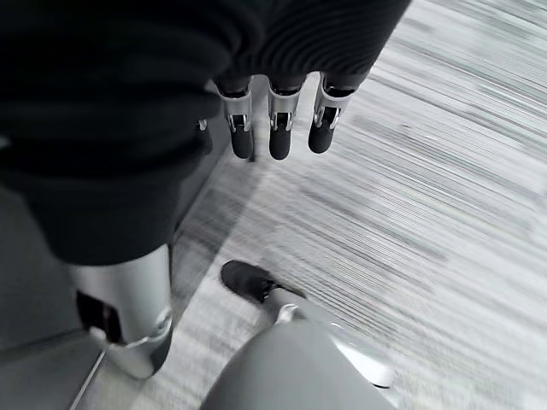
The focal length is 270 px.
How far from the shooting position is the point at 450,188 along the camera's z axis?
56.1 cm

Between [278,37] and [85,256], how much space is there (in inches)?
2.72

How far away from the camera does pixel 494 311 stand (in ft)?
1.63

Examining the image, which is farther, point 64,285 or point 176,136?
point 64,285

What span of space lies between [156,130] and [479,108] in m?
0.79

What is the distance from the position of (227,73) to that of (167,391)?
569mm

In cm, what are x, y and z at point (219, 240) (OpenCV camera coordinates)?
(-8.3, 4.8, 55.6)

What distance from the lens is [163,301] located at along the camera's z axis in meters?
0.10

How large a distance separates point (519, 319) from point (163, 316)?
67.3 centimetres

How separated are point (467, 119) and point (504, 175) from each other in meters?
0.15

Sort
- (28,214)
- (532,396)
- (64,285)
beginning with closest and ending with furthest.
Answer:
(28,214), (64,285), (532,396)

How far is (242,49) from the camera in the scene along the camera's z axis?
6.2 centimetres

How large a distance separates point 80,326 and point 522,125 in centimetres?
88.4

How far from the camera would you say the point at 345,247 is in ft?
1.76

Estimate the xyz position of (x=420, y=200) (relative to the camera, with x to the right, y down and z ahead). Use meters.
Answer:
(0.337, -0.036, 0.556)

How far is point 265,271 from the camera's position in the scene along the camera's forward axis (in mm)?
532

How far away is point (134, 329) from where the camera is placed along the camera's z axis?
3.47 inches

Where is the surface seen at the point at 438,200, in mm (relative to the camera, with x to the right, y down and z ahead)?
(372, -36, 555)

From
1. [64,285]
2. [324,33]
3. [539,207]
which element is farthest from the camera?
[539,207]

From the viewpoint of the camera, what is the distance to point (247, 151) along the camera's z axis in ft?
0.67

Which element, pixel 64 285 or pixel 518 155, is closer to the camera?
pixel 64 285

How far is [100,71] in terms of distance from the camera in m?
0.05
